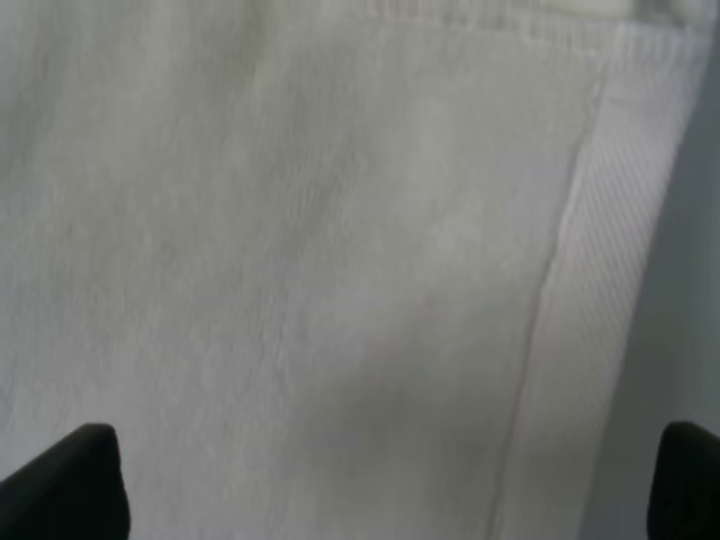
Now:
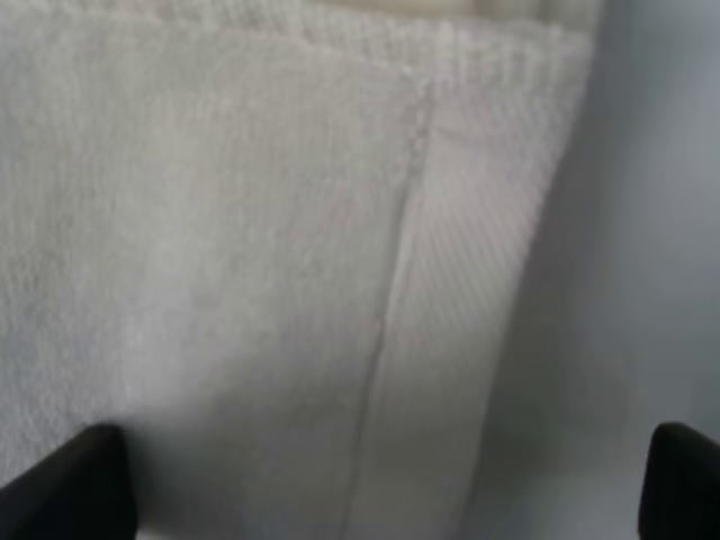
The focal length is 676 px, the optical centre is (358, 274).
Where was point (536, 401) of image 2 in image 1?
[660, 343]
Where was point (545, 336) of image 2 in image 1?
[668, 287]
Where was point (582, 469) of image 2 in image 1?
[697, 409]
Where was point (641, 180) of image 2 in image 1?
out of view
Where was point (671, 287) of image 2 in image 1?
out of view
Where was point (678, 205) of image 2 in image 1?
out of view
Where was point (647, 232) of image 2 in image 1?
out of view
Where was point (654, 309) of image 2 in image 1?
out of view
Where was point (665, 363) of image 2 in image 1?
out of view
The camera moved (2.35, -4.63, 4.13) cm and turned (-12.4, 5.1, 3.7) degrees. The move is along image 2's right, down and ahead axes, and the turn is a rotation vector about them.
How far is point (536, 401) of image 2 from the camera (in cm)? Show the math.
Same point in image 1: (660, 343)
Lens distortion: small
Without the rotation = (660, 343) rotated by (12.4, -5.1, -3.7) degrees = (590, 179)
Parallax in y = 179 − 401 = -222 px
Pixels from centre = 179 − 274 = -95 px
Depth = (focal length × move down − pixels from centre × move ahead) ÷ parallax = (676 × (-4.63) − (-95) × 4.13) ÷ (-222) = (-3129.88 − (-392.35)) ÷ (-222) = -2737.53 ÷ (-222) = 12.3 cm
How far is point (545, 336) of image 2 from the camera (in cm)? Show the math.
Same point in image 1: (668, 287)
Lens distortion: small
Without the rotation = (668, 287) rotated by (12.4, -5.1, -3.7) degrees = (599, 123)
Parallax in y = 123 − 336 = -213 px
Pixels from centre = 123 − 274 = -151 px
Depth = (focal length × move down − pixels from centre × move ahead) ÷ parallax = (676 × (-4.63) − (-151) × 4.13) ÷ (-213) = (-3129.88 − (-623.63)) ÷ (-213) = -2506.25 ÷ (-213) = 11.8 cm
